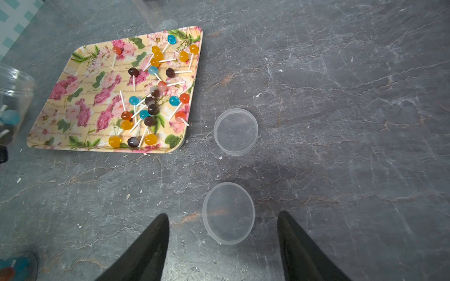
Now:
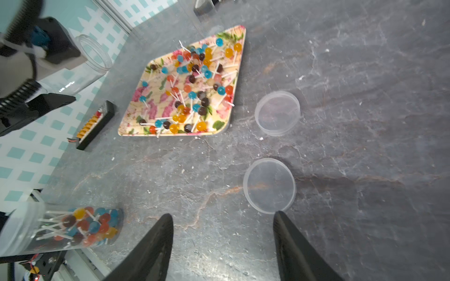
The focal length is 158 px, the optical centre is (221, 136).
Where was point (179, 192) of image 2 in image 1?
[124, 224]
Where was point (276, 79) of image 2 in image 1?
[234, 93]
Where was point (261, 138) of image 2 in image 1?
[220, 158]
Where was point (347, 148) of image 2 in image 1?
[298, 170]
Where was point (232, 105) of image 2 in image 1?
[188, 117]
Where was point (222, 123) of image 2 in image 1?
[177, 139]
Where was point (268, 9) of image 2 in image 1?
[225, 14]
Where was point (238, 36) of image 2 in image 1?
[194, 37]
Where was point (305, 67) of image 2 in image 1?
[262, 84]
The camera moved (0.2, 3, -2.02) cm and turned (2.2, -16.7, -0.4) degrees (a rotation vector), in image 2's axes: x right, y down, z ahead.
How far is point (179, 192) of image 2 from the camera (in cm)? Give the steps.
Match in image 1: (124, 224)
Lens distortion: small, but non-square pixels can throw off triangulation
Depth by eye ≈ 23.8 cm
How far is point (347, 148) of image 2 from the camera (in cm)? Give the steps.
Match in image 1: (298, 170)
Lens distortion: small
With the camera's turn undone = (298, 170) rotated by (-2.2, 16.7, 0.4) degrees = (368, 186)
Disparity in y = 186 - 148 = 38 px
Pixels from centre = 186 - 136 = 50 px
Depth = (focal length · move down - pixels from centre · move ahead) / disparity = (158 · 3 - 50 · (-2.02)) / 38 = (474 - (-101)) / 38 = 575 / 38 = 15.1 cm
